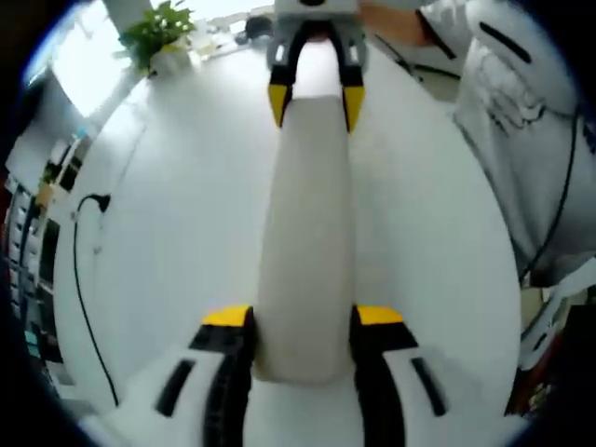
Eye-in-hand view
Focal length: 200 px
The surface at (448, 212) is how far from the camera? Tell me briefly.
Somewhere near 14.8cm.
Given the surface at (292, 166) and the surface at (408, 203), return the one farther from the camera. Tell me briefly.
It would be the surface at (408, 203).
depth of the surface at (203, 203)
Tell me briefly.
Somewhere near 18.4cm.
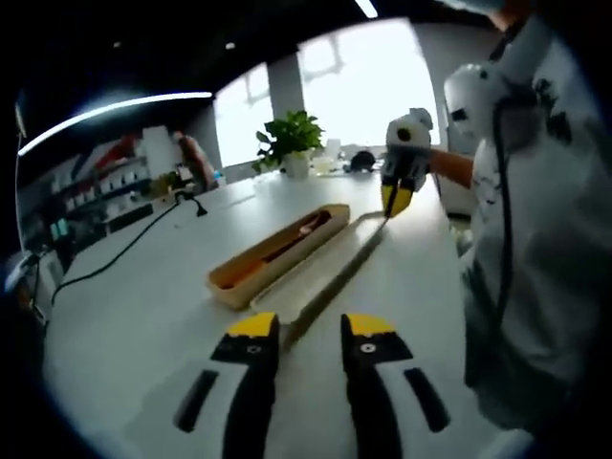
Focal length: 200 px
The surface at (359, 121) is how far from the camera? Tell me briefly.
Somewhere near 223.8cm.
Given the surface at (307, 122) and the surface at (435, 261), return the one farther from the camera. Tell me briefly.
It would be the surface at (307, 122).
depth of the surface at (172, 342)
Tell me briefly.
Somewhere near 11.6cm.
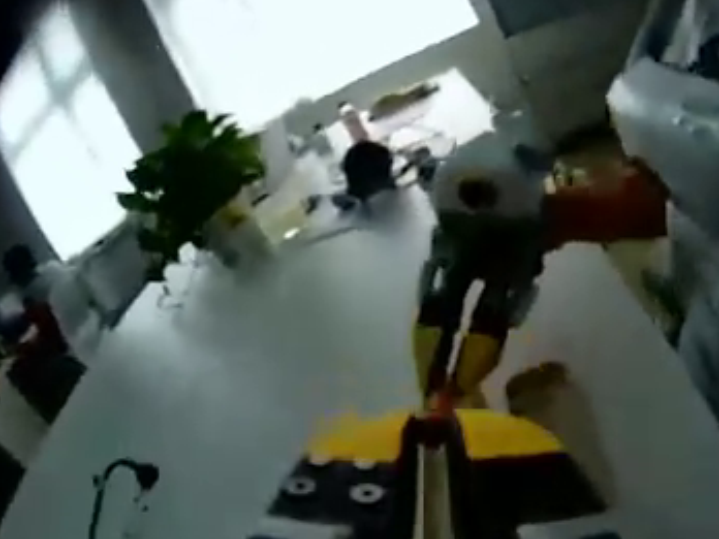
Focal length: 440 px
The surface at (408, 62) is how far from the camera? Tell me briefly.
Somewhere near 217.8cm.
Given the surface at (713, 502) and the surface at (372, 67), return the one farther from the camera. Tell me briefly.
It would be the surface at (372, 67).
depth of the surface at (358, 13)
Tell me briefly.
Somewhere near 207.9cm.
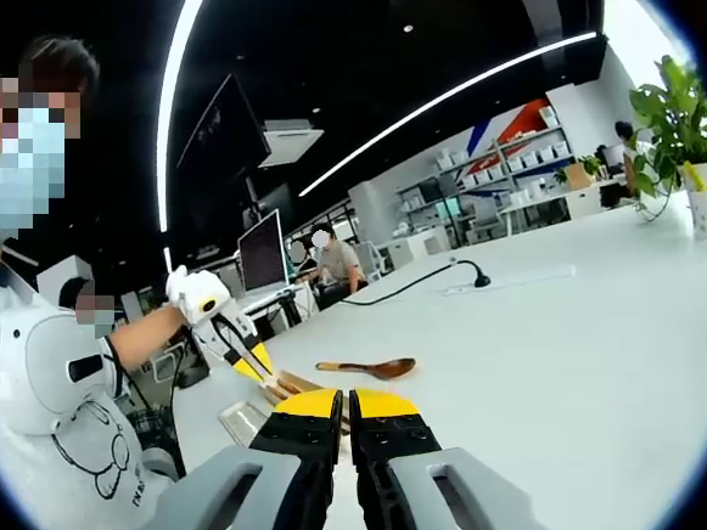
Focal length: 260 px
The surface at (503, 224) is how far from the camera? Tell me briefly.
Somewhere near 388.8cm.
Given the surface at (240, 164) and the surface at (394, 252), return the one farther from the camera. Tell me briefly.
It would be the surface at (394, 252).
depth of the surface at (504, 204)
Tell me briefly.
Somewhere near 403.7cm.
